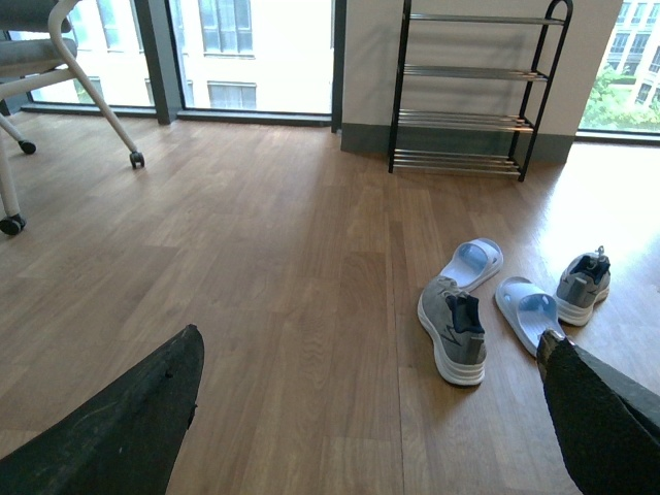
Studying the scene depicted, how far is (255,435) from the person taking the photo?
25.13 inches

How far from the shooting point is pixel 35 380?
0.723 metres

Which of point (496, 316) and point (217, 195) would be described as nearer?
point (496, 316)

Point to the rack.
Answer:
[470, 94]

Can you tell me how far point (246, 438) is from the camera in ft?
2.079

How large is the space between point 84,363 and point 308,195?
2.799 feet

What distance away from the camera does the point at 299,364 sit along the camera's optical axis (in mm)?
756

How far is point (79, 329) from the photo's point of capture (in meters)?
0.834

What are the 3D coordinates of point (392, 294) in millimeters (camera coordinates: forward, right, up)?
(931, 142, -94)

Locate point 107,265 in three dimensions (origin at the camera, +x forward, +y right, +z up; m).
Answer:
(1.042, -0.565, -0.033)

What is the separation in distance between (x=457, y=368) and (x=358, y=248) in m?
0.471

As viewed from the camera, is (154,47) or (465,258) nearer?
(465,258)

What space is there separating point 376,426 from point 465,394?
170mm

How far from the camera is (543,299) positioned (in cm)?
82.5

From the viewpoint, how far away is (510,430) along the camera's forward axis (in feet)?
2.114

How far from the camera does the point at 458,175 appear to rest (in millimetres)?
1559

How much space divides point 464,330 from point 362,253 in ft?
1.406

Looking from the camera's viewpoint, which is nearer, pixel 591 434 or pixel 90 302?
pixel 591 434
